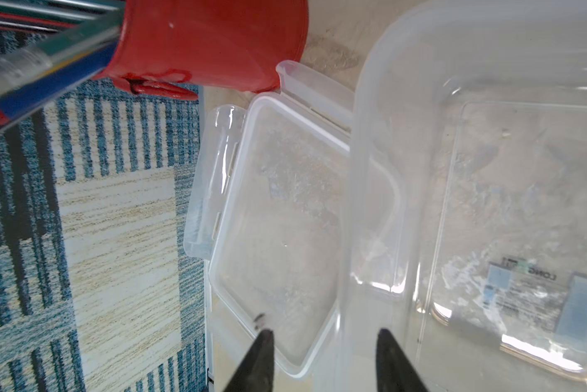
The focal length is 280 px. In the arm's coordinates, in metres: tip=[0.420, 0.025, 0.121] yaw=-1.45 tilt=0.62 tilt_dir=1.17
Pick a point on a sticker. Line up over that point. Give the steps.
Sticker: at (544, 303)
Spot straight below the gripper: (404, 245)
Gap right in the picture ~ 0.071 m
Gap up in the picture ~ -0.015 m
Picture right, in the arm's axes = (cos(yaw), sin(yaw)) = (cos(-1.45), sin(-1.45)) = (0.121, -0.993)
Picture up, in the arm's axes = (-sin(yaw), cos(yaw)) = (0.993, 0.121)
Move = gap right * picture right + gap up * picture up = 0.071 * (0.121, -0.993) + (-0.015) * (0.993, 0.121) = (-0.006, -0.072) m
Goal = tip + move = (0.420, 0.025) + (-0.006, -0.072) = (0.414, -0.047) m
Distance to move = sqrt((-0.006)**2 + (-0.072)**2) = 0.072 m
Already lined up (within 0.02 m)? 0.072 >= 0.02, so no
